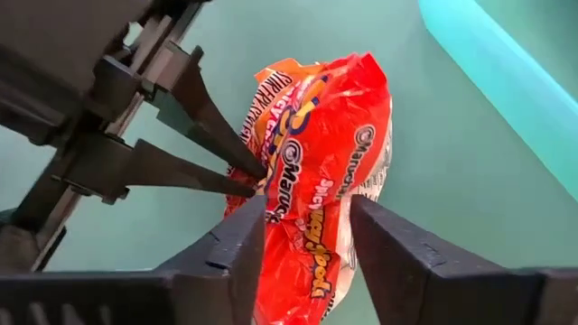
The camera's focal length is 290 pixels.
Question: Looking at this photo, what's the depth of point x=206, y=101? Reply in plain English.
Answer: From where the picture was taken, point x=206, y=101 is about 154 millimetres away.

Question: Less than 100 millimetres between the lens and point x=256, y=185? (Y/N)
Answer: N.

Question: From the camera's point of view, is point x=187, y=69 or point x=363, y=269 farther away? Reply in plain English.
Answer: Comparing how far point x=363, y=269 and point x=187, y=69 are from the camera, the farther is point x=187, y=69.

Question: Estimate the camera's range to point x=230, y=78. Reply in plain English.
Answer: Point x=230, y=78 sits 221 millimetres from the camera.

Question: Estimate how far point x=398, y=130 lies from point x=528, y=236 in the physical scene. Reply in plain English.
Answer: Measured in 3D, the distance from point x=528, y=236 to point x=398, y=130 is 79 millimetres.

Question: Depth of point x=398, y=130 from the viewer? Reply in plain English.
Answer: The camera depth at point x=398, y=130 is 167 millimetres.

